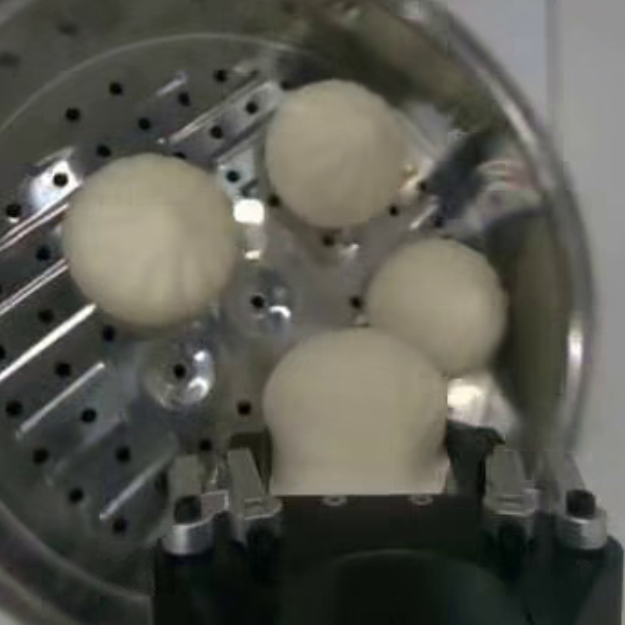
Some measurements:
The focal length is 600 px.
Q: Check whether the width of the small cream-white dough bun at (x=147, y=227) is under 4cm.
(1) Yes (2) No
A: (2) No
